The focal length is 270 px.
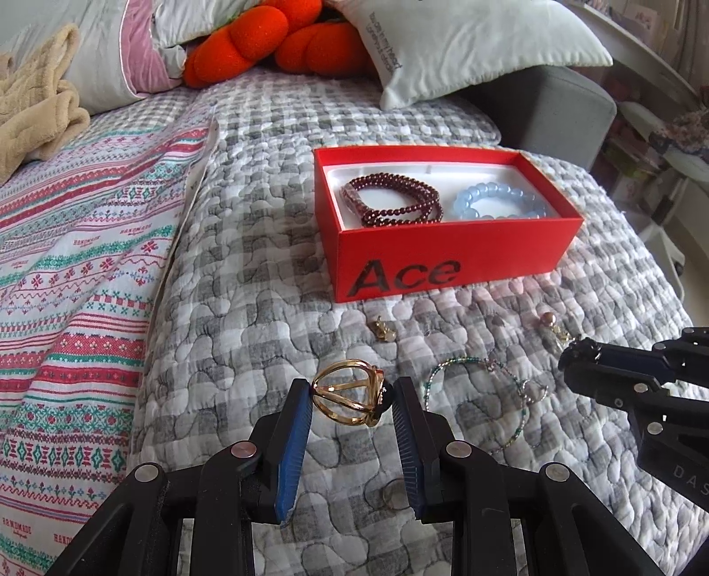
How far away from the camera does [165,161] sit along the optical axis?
0.343 metres

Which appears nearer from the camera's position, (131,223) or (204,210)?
(204,210)

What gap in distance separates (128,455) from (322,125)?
1.385 ft

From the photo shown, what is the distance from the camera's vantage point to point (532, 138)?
1.337ft

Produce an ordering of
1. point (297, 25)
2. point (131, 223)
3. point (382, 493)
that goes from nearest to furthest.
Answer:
point (382, 493), point (131, 223), point (297, 25)

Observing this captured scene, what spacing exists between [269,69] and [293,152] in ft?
1.629

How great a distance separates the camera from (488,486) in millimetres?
62

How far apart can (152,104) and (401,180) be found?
68.6 centimetres

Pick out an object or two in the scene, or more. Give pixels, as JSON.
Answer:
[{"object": "pale blue bead bracelet", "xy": [496, 201]}, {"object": "striped blanket", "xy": [67, 288]}, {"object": "gold ring", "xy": [349, 392]}, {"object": "dark red bead bracelet", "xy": [394, 199]}]

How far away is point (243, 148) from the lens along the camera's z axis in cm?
33.0

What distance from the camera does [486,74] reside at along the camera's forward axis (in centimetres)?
37.7

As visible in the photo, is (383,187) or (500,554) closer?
(500,554)

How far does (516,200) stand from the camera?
0.736 ft

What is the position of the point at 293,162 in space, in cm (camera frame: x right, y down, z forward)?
(-6.1, -13.3, 29.8)

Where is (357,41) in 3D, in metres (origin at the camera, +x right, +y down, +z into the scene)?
(0.003, -0.471, 0.466)

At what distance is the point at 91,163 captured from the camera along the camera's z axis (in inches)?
14.44

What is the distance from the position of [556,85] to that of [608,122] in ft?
0.472

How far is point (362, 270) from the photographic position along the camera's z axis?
7.26 inches
